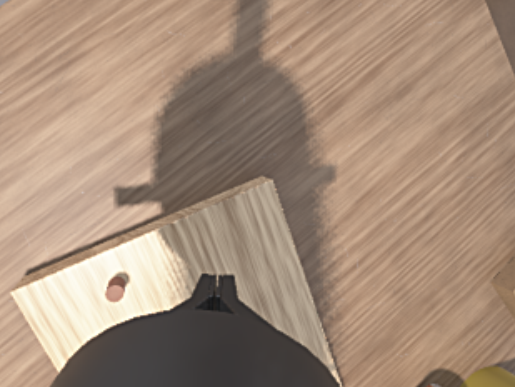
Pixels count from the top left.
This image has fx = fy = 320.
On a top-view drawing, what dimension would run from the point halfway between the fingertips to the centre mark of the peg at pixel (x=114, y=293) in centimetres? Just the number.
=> 5.1
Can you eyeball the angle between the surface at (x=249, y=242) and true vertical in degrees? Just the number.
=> 90
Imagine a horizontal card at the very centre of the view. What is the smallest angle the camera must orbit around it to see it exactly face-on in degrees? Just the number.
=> 21
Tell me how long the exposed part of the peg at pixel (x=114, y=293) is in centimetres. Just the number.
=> 1.2
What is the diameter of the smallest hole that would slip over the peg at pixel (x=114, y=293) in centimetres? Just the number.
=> 1.0
